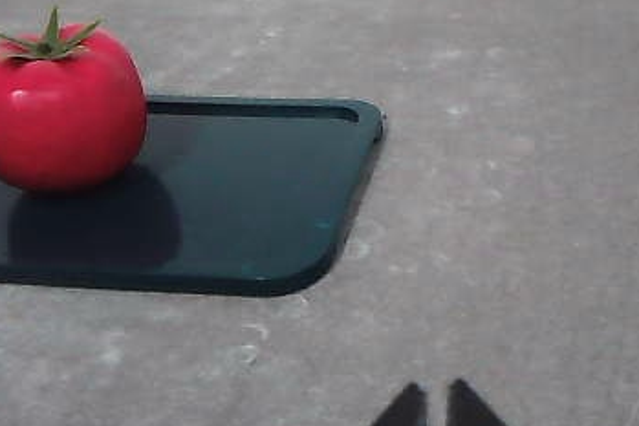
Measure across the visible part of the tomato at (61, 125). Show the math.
Real span ≈ 7.5 cm
Edges: (21, 35), (88, 185)
Span in pixels = √((88 − 21)² + (185 − 35)²) = 164 px
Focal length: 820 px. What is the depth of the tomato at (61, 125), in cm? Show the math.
Distance = focal length × real span ÷ span in pixels = 820 × 7.5 ÷ 164 = 37.5 cm
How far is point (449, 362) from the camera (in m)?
0.294
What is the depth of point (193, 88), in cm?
49.3
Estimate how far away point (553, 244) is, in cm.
35.2
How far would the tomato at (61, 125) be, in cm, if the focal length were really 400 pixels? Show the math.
Distance = focal length × real span ÷ span in pixels = 400 × 7.5 ÷ 164 = 18.3 cm
